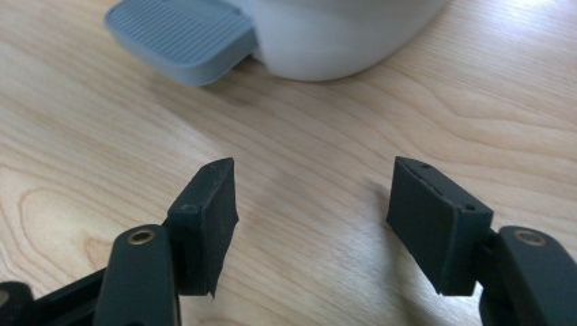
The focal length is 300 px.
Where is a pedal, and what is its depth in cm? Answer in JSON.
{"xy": [180, 37], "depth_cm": 11.8}
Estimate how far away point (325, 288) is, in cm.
9.7
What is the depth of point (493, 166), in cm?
11.1
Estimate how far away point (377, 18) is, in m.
0.108
